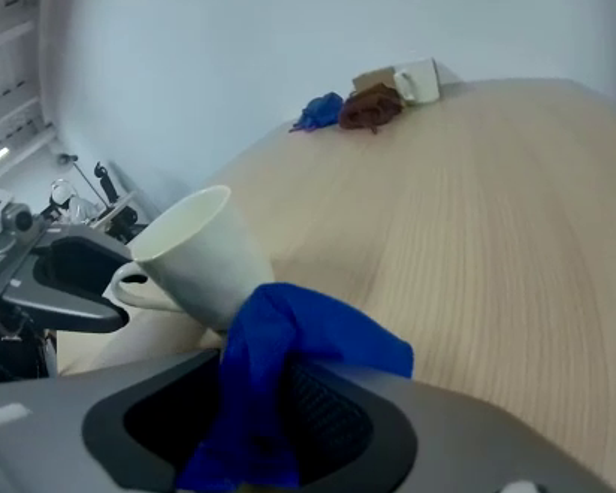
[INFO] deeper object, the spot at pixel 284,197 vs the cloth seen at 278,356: the spot at pixel 284,197
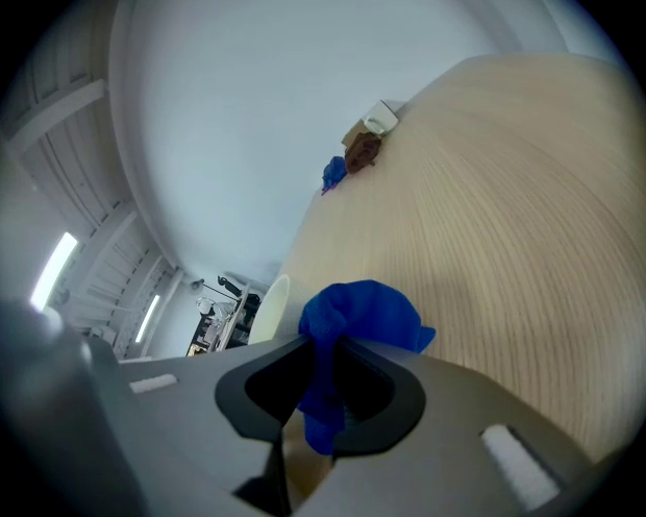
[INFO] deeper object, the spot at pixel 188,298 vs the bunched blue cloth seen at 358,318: the spot at pixel 188,298
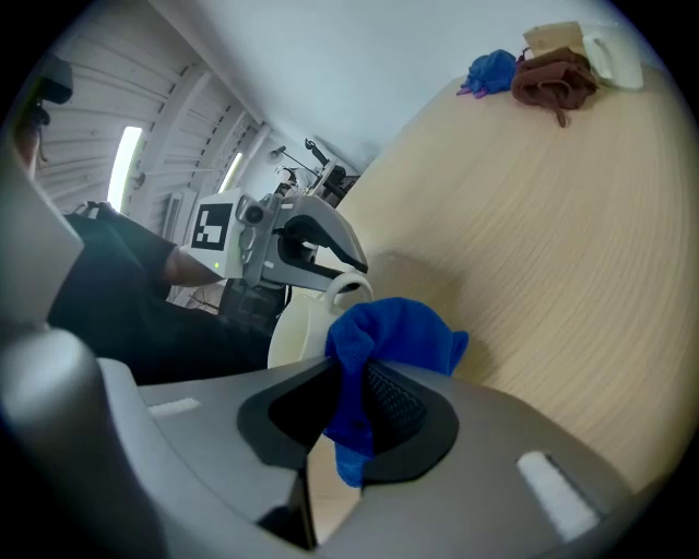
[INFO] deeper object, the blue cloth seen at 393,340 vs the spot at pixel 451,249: the spot at pixel 451,249
